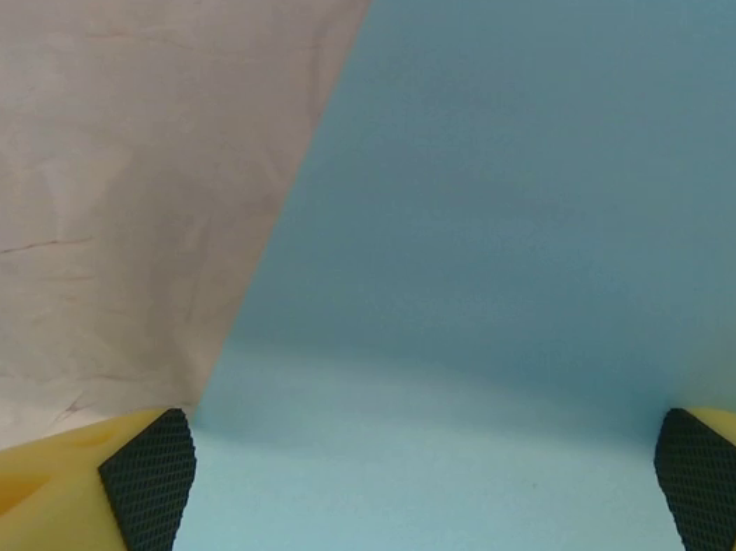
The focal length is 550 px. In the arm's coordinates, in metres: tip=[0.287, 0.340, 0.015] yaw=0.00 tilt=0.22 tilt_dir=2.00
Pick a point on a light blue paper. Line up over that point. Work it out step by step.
Light blue paper: at (578, 216)
Where the gripper would land: (427, 426)
Gap right in the picture ~ 0.024 m
Gap up in the picture ~ 0.038 m
Picture right, in the arm's axes = (cos(yaw), sin(yaw)) = (cos(0.00), sin(0.00)) = (1.000, 0.000)
Picture up, in the arm's axes = (-sin(yaw), cos(yaw)) = (0.000, 1.000)
Move = gap right * picture right + gap up * picture up = 0.024 * (1.000, 0.000) + 0.038 * (0.000, 1.000) = (0.024, 0.038) m
New position = tip + move = (0.287, 0.340) + (0.024, 0.038) = (0.311, 0.378) m
Distance to move = sqrt(0.024**2 + 0.038**2) = 0.045 m
Lined up before the move (within 0.02 m)? 0.045 >= 0.02, so no
